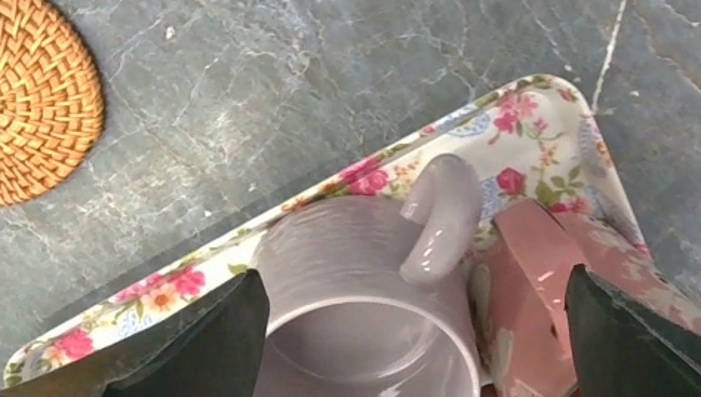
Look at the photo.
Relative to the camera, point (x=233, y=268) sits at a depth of 30.7 cm.
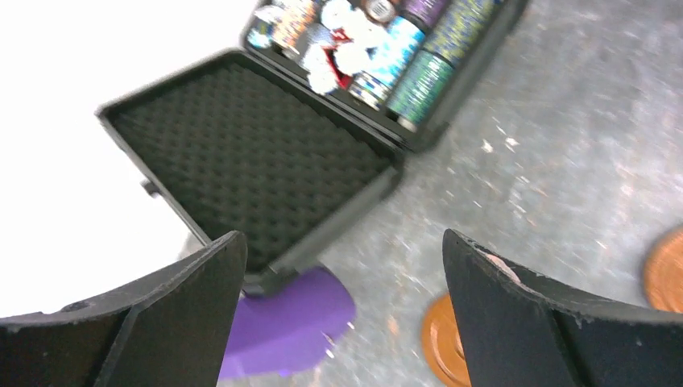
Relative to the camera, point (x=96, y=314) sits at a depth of 6.7 cm.
